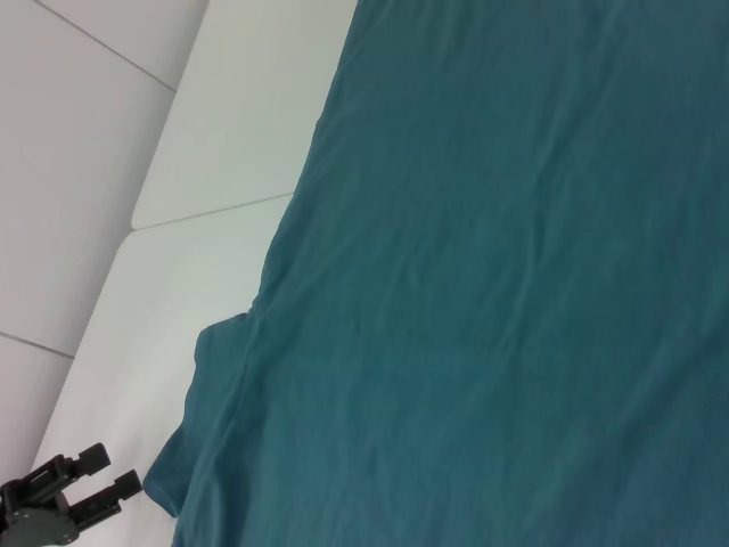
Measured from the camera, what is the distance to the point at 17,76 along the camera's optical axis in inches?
33.41

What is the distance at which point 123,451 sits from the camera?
0.655m

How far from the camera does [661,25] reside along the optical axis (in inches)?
16.12

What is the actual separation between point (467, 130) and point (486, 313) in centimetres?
15.1

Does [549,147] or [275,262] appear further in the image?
[275,262]

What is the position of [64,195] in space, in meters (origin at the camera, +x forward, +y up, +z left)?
(0.877, 0.101, 0.386)

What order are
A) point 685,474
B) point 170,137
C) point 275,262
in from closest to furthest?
point 685,474 → point 275,262 → point 170,137

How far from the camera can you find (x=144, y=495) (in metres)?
0.599

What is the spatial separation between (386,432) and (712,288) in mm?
204

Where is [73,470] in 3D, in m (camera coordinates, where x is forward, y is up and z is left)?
(0.544, -0.152, 0.232)

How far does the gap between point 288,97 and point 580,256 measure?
42.9 cm

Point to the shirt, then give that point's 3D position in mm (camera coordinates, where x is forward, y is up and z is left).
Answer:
[489,285], at (418, -6, -71)

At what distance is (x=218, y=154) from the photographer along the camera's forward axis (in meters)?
0.781

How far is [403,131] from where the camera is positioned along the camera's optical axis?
0.547m

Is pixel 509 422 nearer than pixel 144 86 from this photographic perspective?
Yes

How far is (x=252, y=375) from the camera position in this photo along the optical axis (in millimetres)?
541

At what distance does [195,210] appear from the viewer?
76.4 centimetres

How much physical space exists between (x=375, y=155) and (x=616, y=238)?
24.2 cm
